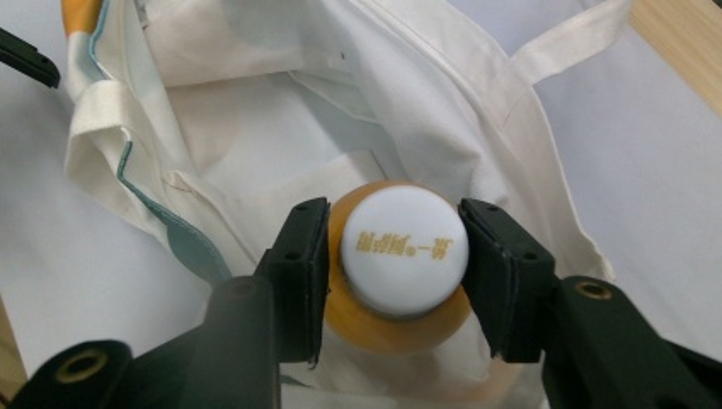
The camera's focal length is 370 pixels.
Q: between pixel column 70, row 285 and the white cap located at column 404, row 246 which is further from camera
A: pixel column 70, row 285
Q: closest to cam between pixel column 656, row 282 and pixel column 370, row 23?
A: pixel column 370, row 23
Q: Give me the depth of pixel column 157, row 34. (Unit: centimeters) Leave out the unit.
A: 21.4
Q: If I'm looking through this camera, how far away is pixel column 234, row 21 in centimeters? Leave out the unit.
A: 21.2
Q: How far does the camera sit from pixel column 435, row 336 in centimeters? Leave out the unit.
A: 9.7
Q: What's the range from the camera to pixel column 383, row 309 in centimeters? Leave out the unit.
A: 8.8
